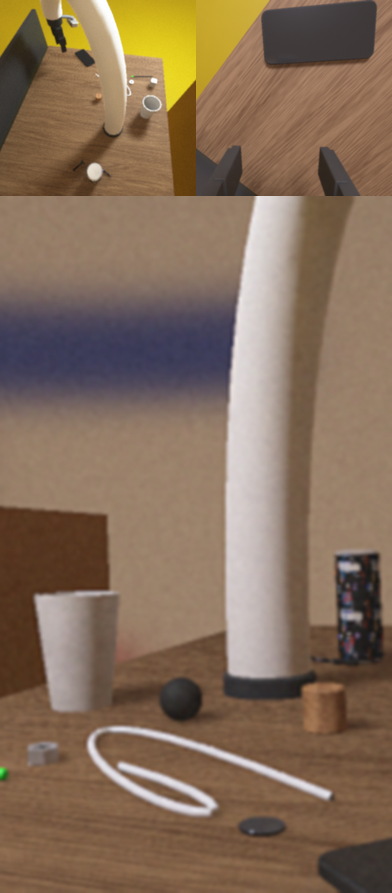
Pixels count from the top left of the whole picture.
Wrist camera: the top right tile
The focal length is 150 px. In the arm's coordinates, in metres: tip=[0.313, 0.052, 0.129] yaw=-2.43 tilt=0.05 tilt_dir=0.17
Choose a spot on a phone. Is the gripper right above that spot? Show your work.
Phone: pixel (319, 33)
Going straight down, the gripper lands at: (283, 117)
Offset right in the image: about 0.045 m
Offset up in the image: about 0.117 m
Image right, in the arm's axes = (cos(yaw), sin(yaw)) = (cos(-2.43), sin(-2.43)) = (-0.757, -0.653)
Image up, in the arm's axes = (-sin(yaw), cos(yaw)) = (0.653, -0.757)
Move = offset right * image right + offset up * image up = 0.045 * (-0.757, -0.653) + 0.117 * (0.653, -0.757) = (0.042, -0.118) m
New position = tip + move = (0.313, 0.052) + (0.042, -0.118) = (0.355, -0.066) m
Distance to move = sqrt(0.042^2 + (-0.118)^2) = 0.125 m
Lined up (within 0.02 m)? 0.125 >= 0.02, so no
